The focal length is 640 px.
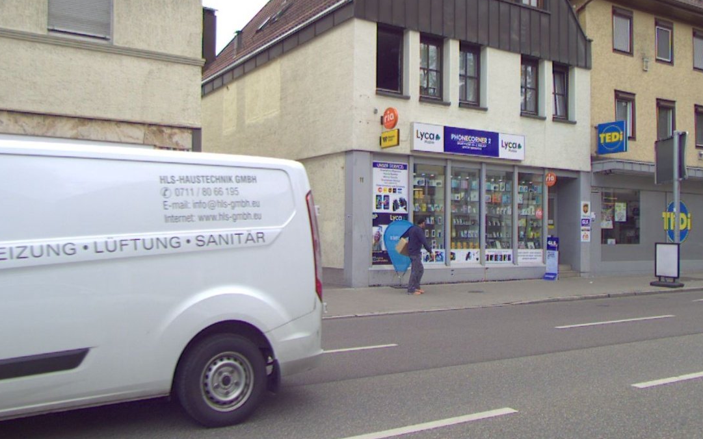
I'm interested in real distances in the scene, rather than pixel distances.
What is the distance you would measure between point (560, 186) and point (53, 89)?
1499cm

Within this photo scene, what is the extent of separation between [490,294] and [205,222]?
34.2ft

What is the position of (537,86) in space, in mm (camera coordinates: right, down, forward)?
(5497, -3782, 19158)

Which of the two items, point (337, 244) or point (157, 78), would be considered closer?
point (337, 244)

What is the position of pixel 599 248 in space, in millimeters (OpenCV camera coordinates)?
(7877, 891, 20604)

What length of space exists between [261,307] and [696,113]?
23.7 metres

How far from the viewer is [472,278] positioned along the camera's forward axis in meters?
17.1

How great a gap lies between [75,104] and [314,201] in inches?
342

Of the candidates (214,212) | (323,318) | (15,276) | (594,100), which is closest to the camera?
(15,276)

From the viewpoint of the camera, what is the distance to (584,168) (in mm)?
20140

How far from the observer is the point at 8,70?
447 inches

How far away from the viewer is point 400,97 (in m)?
16.2

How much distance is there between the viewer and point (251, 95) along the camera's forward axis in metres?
20.2

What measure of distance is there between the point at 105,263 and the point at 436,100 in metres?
13.8

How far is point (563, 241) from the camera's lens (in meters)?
20.3

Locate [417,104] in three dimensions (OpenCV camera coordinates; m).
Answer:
(1.67, -2.85, 16.51)

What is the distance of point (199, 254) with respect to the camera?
446cm

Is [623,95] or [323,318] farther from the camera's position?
[623,95]

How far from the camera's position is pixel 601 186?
21.3 m

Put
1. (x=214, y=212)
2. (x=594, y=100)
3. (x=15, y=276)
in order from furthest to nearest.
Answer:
(x=594, y=100) → (x=214, y=212) → (x=15, y=276)

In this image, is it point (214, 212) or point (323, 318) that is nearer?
point (214, 212)

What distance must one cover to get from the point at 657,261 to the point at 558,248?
11.1ft

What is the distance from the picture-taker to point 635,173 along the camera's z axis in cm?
2144
